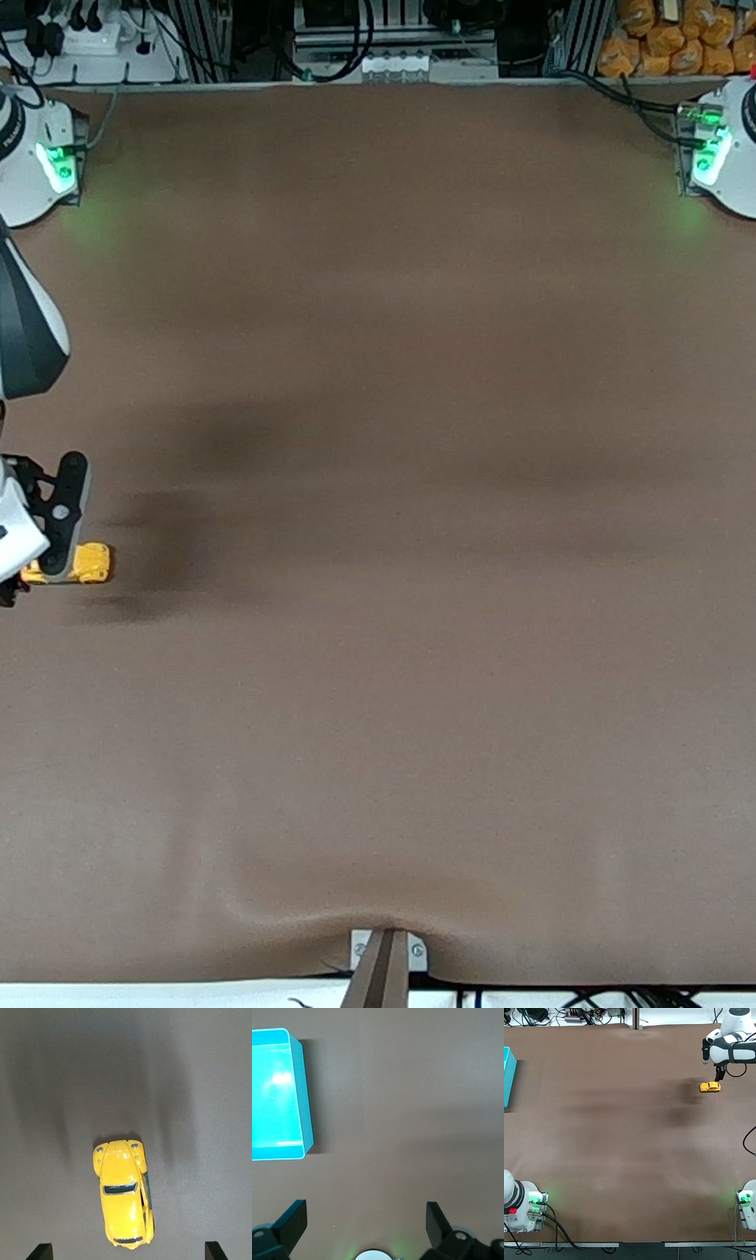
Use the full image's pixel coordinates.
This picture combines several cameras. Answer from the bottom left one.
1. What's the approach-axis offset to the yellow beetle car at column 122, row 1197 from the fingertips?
4 centimetres or so.
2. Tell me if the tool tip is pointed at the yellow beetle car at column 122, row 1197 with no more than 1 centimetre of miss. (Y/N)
N
